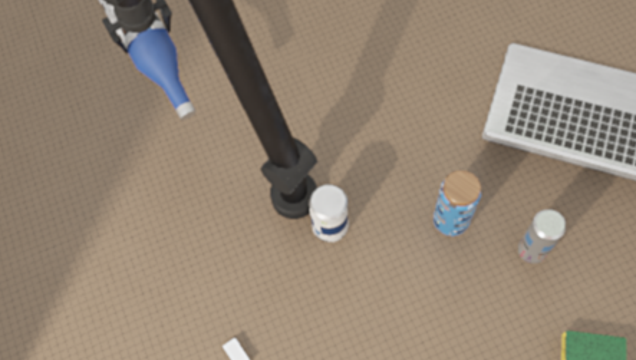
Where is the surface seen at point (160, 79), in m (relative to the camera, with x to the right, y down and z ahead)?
(-0.266, -0.170, 1.254)

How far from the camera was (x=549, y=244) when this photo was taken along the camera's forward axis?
1.25 m

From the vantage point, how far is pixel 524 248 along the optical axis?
1309mm

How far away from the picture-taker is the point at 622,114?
4.750 ft

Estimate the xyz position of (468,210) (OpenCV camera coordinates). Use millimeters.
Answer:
(256, 51, 1258)

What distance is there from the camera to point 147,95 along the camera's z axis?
152.7 cm

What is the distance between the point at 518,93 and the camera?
1475mm

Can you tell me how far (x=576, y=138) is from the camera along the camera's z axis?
142.9cm

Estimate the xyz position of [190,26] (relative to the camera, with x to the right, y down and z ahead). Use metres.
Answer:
(-0.273, -0.329, 1.594)

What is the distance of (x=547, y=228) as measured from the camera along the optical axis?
1.23 metres

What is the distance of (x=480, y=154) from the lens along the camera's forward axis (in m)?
1.44

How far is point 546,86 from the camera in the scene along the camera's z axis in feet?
4.86
